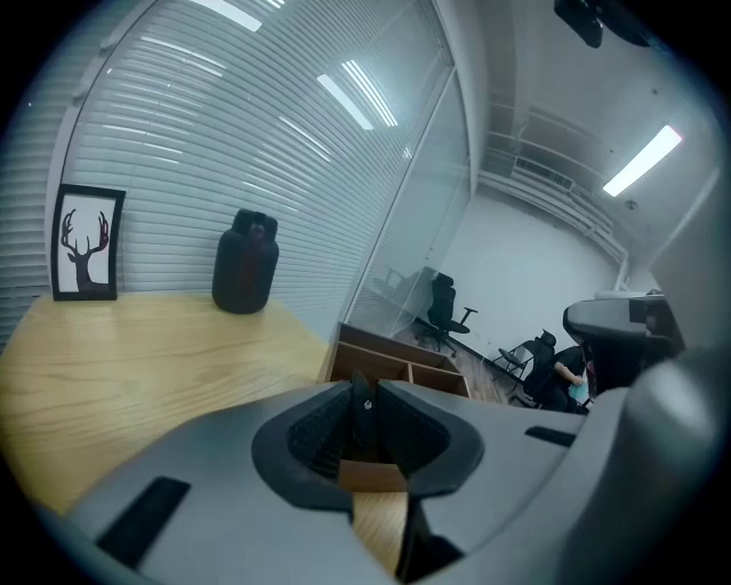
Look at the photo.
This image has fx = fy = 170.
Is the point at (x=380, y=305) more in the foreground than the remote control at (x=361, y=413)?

Nope.

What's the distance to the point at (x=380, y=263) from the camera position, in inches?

40.6 inches.

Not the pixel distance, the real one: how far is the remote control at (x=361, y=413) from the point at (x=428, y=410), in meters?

0.048 meters.

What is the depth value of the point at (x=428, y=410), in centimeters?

6.6 centimeters.

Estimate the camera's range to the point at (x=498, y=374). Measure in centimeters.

214.8 centimeters.

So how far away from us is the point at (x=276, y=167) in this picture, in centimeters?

36.2 centimeters.

